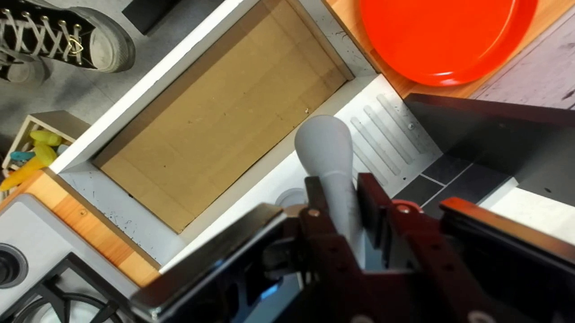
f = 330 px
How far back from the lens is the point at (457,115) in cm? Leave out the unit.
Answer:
27.3
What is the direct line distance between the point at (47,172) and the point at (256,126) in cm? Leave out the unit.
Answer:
23.4
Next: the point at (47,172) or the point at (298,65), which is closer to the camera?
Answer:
point at (47,172)
